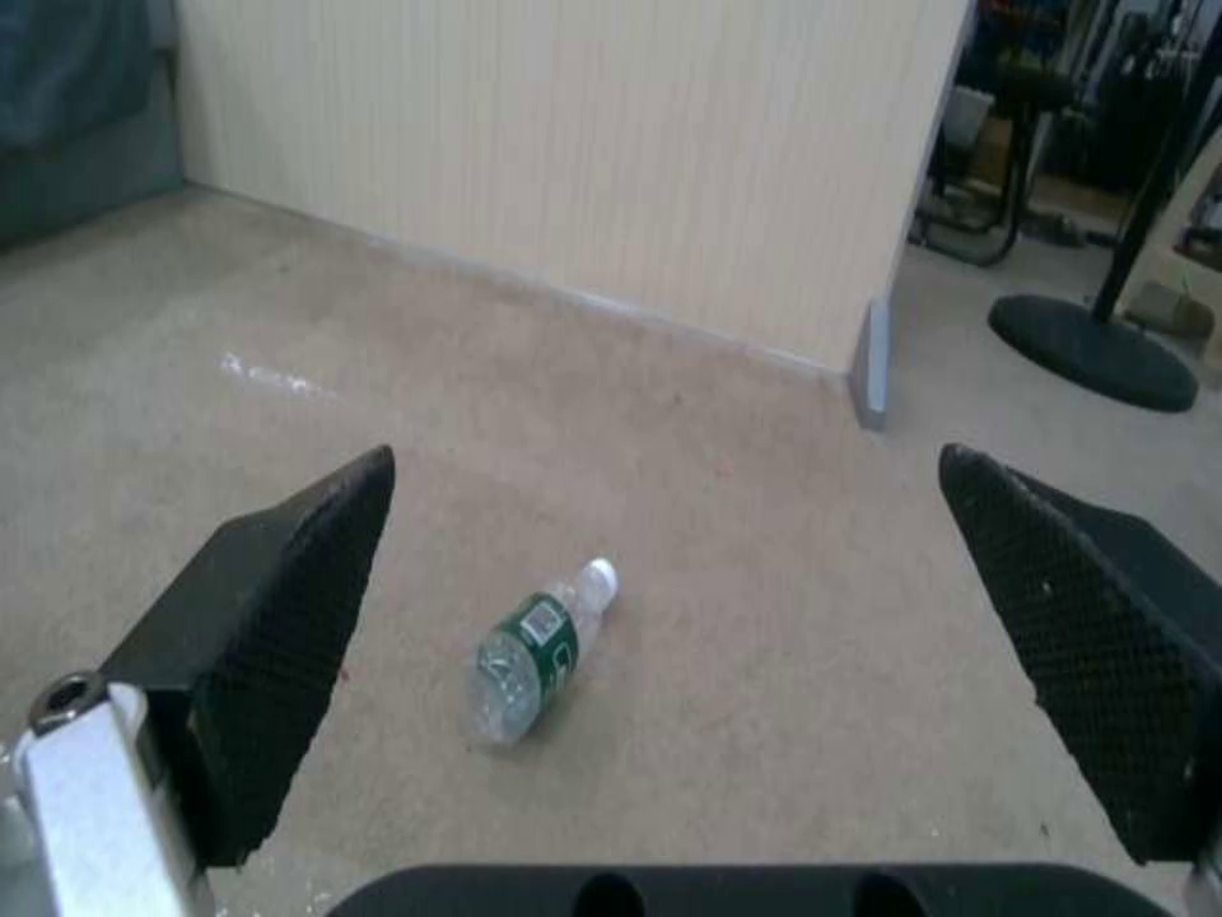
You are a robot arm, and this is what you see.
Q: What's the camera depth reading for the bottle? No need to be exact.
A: around 43 cm
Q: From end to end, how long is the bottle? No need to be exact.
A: around 17 cm
